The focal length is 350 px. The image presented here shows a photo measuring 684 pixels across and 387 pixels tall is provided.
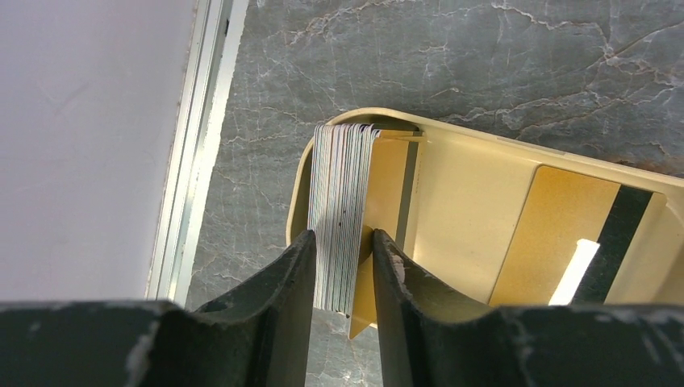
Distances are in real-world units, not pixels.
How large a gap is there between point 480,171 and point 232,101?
0.520 ft

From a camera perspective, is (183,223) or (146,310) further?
(183,223)

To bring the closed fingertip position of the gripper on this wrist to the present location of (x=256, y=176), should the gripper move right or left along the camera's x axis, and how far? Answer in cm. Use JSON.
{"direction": "left", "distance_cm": 5.8}

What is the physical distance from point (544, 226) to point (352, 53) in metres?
0.136

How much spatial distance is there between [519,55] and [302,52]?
116 mm

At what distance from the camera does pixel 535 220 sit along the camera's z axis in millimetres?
173

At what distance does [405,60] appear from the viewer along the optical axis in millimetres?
186

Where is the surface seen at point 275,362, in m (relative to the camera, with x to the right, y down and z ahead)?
(-0.013, 0.030, 0.062)

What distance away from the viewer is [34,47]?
188mm

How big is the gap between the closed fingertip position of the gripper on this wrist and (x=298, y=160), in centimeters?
8.4

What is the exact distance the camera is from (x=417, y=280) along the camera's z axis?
9.0 cm

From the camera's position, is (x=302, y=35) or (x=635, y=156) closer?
(x=635, y=156)

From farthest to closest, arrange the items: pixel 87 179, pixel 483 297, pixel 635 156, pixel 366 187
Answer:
pixel 87 179 > pixel 483 297 > pixel 635 156 > pixel 366 187

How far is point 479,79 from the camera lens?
0.575ft

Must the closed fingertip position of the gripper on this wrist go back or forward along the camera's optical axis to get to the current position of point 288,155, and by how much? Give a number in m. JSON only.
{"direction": "forward", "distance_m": 0.070}

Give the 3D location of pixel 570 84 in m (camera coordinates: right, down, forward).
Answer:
(0.105, -0.052, 0.162)

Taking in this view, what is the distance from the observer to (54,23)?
0.193 metres

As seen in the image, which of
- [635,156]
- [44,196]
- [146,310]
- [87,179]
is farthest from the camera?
[87,179]

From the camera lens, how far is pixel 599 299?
168 mm

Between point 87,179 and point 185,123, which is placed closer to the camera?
point 87,179

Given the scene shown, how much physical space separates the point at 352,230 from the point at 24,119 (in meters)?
0.204

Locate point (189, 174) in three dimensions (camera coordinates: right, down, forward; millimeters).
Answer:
(-127, -16, 281)

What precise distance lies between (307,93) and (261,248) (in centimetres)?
10.7

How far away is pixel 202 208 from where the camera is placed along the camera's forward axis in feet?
0.817

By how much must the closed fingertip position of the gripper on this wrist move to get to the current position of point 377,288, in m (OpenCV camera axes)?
(0.012, 0.012, -0.034)

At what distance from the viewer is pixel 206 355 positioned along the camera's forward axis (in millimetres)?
41

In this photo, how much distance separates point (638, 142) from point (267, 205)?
7.94 inches
